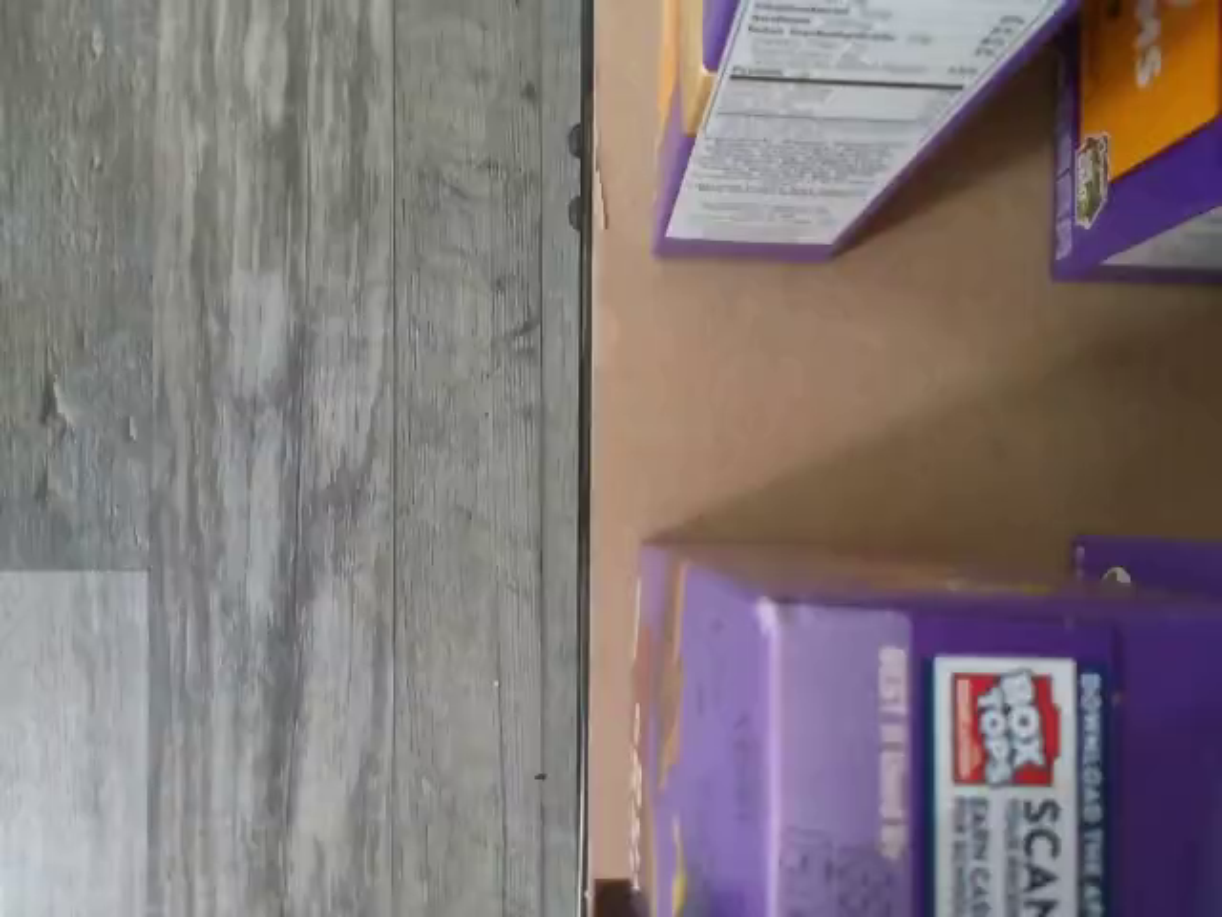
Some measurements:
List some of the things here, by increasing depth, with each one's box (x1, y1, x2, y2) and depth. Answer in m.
purple cardboard box: [630, 548, 1222, 917]; 0.103 m
purple cardboard box: [655, 0, 1077, 260]; 0.197 m
purple cardboard box: [1073, 537, 1222, 600]; 0.247 m
purple cardboard box: [1052, 0, 1222, 283]; 0.258 m

